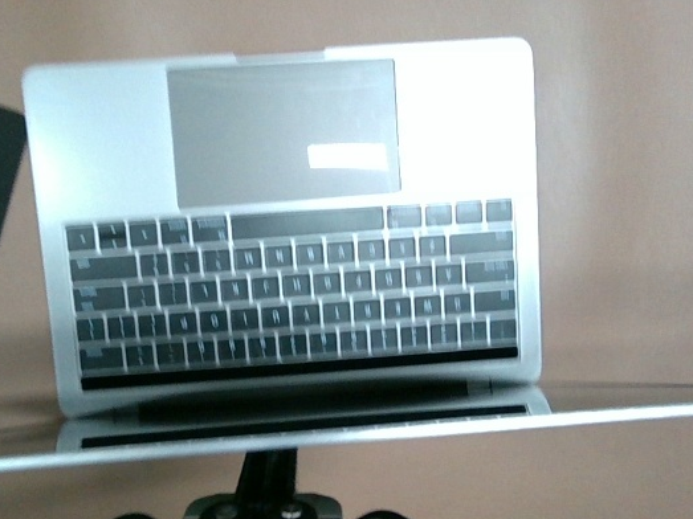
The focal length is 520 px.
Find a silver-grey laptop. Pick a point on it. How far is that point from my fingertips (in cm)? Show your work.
Where the fingertips would meet: pixel (272, 473), depth: about 16.4 cm
Silver-grey laptop: pixel (308, 220), depth: about 31.3 cm
Forward = object depth - fingertip depth = 31.3 - 16.4 = 14.9 cm
Right of the fingertips: about 1.2 cm
Down from the fingertips: about -9.8 cm
Distance = sqrt(forward^2 + right^2 + down^2) = sqrt(14.9^2 + 1.2^2 + (-9.8)^2) = 17.9 cm
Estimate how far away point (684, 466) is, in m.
0.34
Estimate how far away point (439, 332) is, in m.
0.32
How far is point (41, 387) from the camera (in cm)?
32.2
